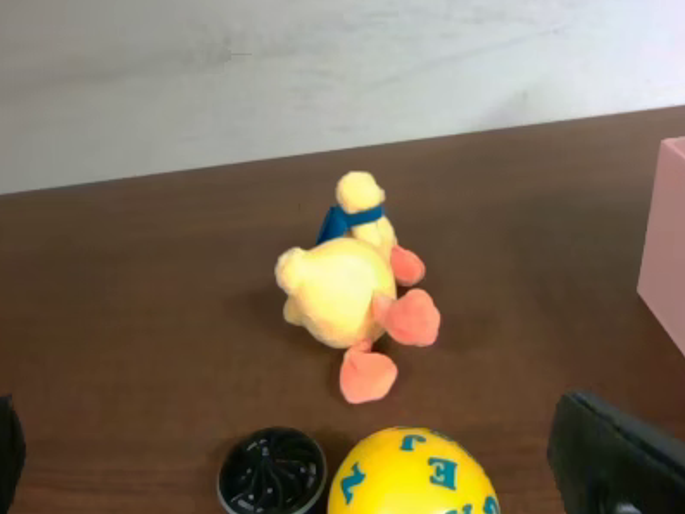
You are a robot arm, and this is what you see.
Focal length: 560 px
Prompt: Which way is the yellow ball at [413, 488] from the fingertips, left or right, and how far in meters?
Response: 0.047 metres right.

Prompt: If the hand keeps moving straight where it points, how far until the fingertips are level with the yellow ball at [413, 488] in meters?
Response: Approx. 0.073 metres.

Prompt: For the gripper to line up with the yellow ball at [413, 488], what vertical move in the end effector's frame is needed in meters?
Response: 0.107 metres down.

